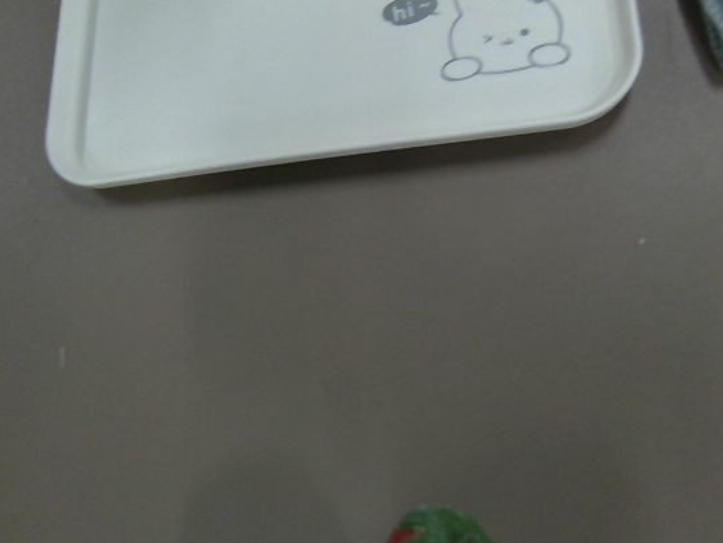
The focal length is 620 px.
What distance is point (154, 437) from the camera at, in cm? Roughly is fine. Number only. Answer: 30
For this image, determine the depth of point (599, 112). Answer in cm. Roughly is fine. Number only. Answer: 27
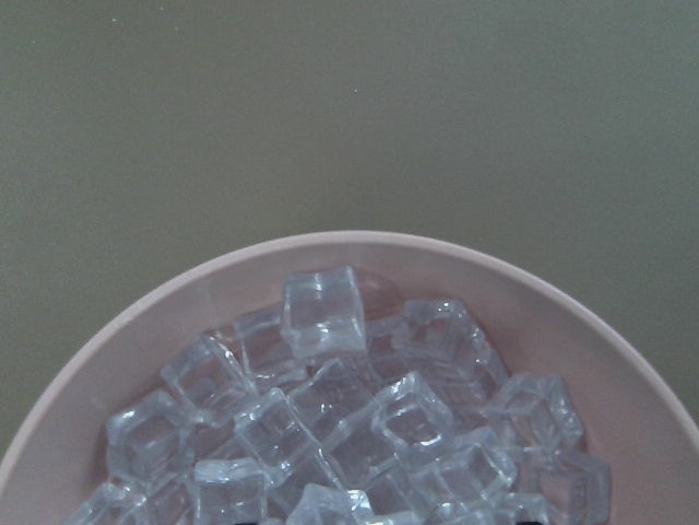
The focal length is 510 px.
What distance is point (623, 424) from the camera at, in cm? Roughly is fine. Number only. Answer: 15
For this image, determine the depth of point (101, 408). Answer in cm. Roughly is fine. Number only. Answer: 15
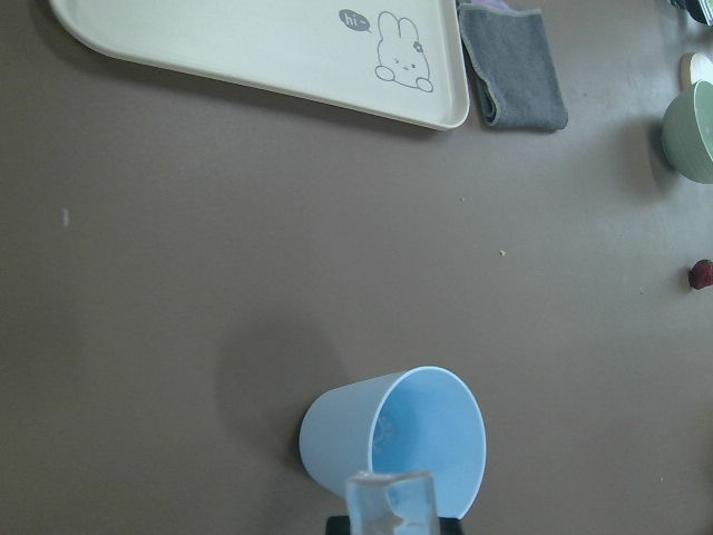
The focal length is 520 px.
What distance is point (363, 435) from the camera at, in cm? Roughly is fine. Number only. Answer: 23
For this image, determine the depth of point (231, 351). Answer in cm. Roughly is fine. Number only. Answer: 29
